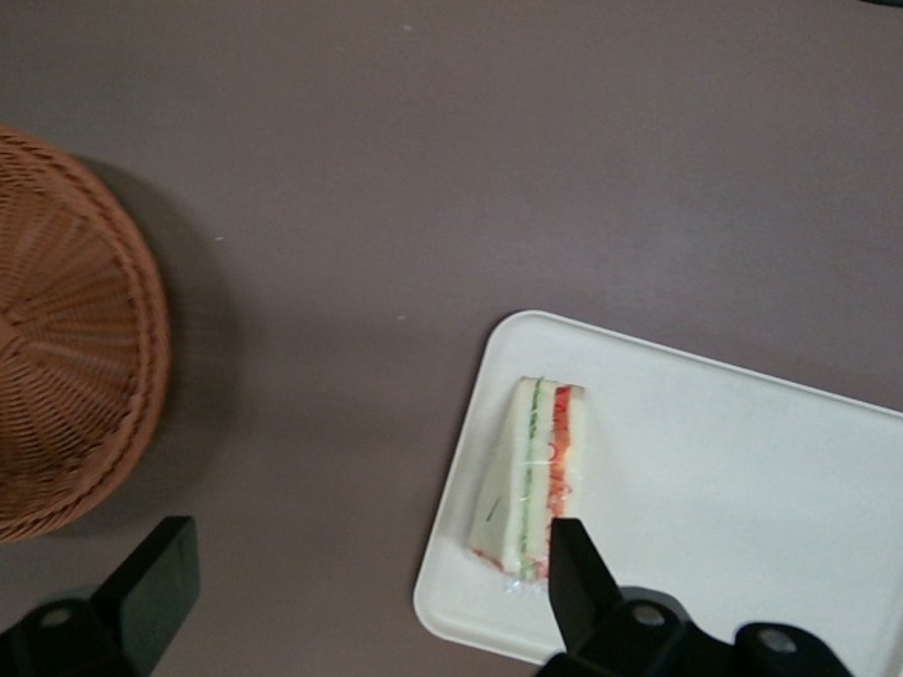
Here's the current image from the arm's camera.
Horizontally, the basket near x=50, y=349 is offset from the gripper to the left.
The gap from the gripper tips to the triangular white-bread sandwich is around 24.4 centimetres.
Distance from the claw tips to the tray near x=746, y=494 is estimated at 39.4 centimetres.
